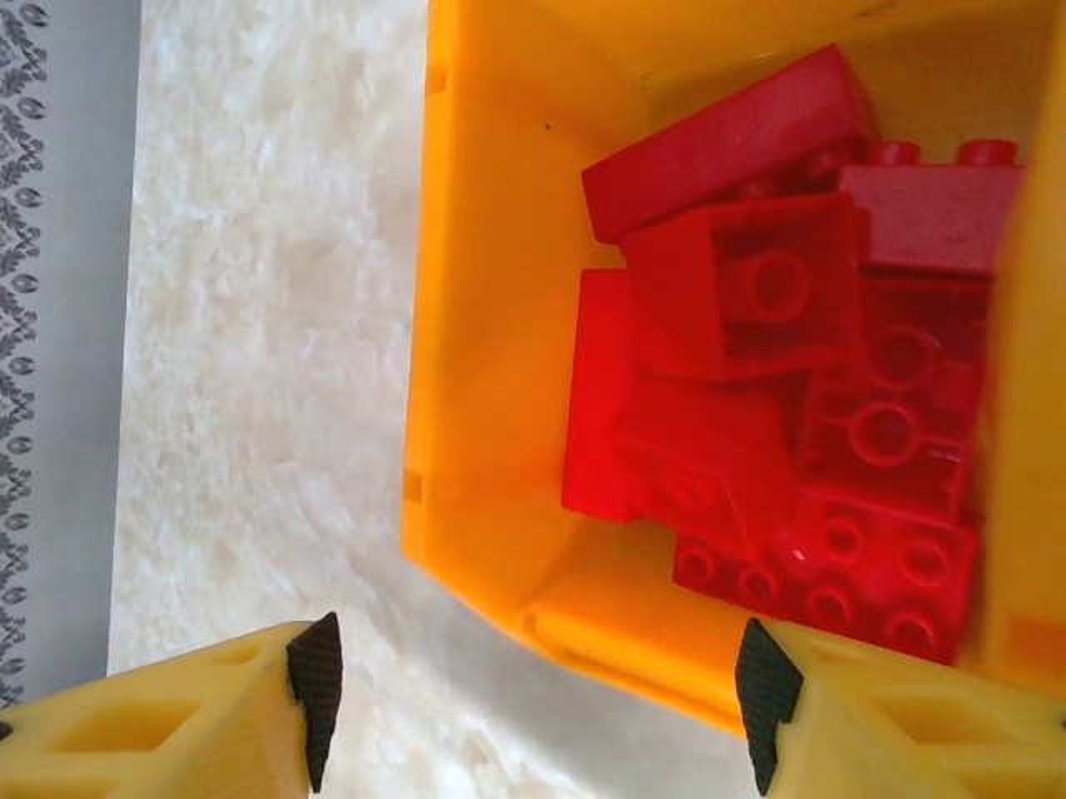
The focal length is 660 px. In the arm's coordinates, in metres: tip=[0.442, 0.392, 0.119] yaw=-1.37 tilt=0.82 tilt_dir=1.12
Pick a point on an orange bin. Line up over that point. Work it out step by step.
Orange bin: at (485, 333)
Spot straight below the gripper: (751, 558)
Offset right in the image: about -0.049 m
Offset up in the image: about 0.053 m
Image right, in the arm's axes = (cos(yaw), sin(yaw)) = (cos(-1.37), sin(-1.37)) = (0.199, -0.980)
Image up, in the arm's axes = (-sin(yaw), cos(yaw)) = (0.980, 0.199)
Move = offset right * image right + offset up * image up = -0.049 * (0.199, -0.980) + 0.053 * (0.980, 0.199) = (0.042, 0.059) m
Goal = tip + move = (0.442, 0.392) + (0.042, 0.059) = (0.484, 0.451) m
Length of the move = sqrt(0.042^2 + 0.059^2) = 0.072 m
Lined up before the move (within 0.02 m)? 0.072 >= 0.02, so no
